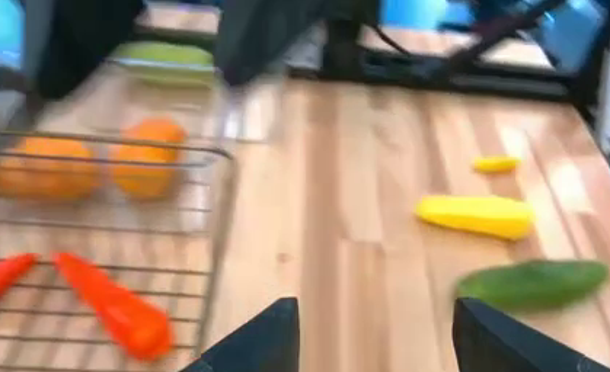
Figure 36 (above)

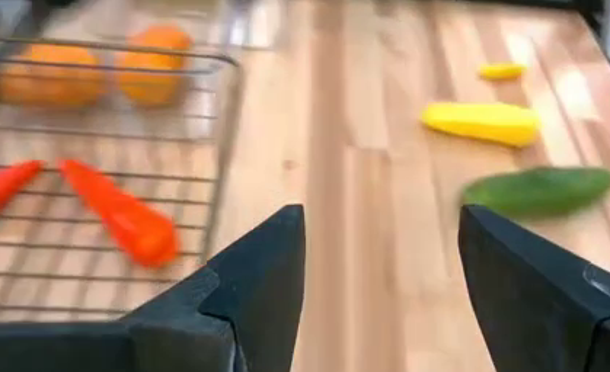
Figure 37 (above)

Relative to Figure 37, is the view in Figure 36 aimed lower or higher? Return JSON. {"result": "higher"}
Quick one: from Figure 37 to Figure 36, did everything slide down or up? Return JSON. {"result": "down"}
